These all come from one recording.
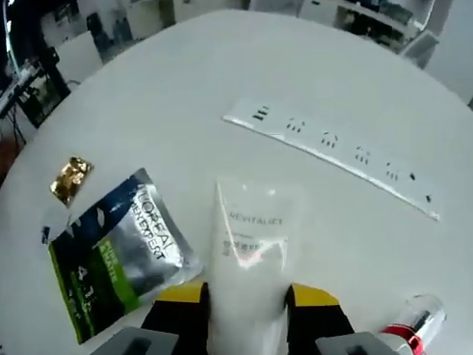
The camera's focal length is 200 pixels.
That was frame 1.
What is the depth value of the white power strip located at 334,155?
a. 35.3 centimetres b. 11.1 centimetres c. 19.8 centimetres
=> c.
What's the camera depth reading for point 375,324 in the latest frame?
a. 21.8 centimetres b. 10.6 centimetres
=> b.
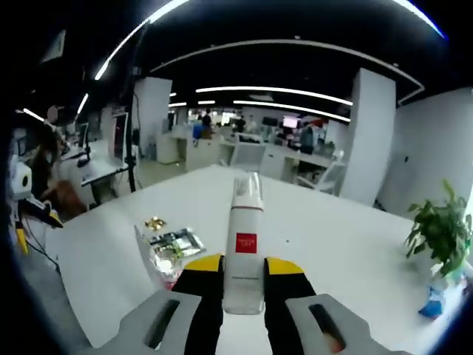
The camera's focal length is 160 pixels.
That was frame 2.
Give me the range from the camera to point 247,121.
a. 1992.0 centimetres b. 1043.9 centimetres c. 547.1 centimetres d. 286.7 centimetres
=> c.
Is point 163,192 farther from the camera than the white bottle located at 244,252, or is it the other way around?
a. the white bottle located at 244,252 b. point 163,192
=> b.
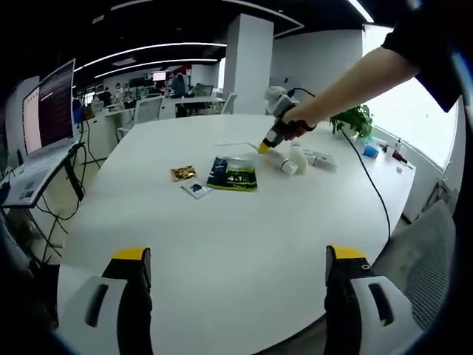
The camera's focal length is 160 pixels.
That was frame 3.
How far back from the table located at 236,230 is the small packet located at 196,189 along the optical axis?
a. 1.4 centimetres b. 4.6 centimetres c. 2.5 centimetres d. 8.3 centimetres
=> d.
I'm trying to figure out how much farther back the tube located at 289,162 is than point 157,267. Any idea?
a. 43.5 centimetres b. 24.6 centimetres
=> b.
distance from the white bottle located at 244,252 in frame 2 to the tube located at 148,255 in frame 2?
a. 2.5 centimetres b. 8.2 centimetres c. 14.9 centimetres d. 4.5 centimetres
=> c.
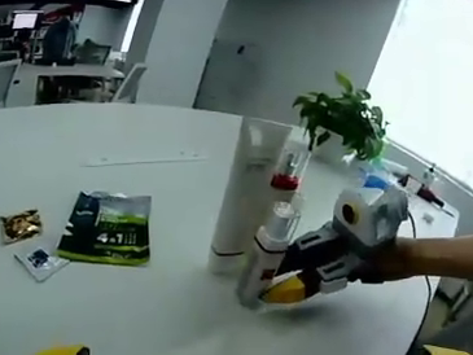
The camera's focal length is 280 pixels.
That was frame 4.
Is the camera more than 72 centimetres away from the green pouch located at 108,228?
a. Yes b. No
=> b.
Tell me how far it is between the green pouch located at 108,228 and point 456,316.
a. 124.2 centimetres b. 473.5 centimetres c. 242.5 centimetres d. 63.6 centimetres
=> c.
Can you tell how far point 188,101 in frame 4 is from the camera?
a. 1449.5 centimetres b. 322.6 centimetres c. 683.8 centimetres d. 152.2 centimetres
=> b.
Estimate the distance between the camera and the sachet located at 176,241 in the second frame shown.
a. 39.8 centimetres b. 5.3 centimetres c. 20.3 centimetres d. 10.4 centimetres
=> a.
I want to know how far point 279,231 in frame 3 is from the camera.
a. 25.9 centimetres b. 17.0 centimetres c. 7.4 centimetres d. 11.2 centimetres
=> a.
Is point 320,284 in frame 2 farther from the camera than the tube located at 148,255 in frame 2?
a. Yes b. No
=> a.
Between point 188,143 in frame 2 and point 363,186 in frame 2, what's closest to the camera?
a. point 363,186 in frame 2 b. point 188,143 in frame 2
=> a.
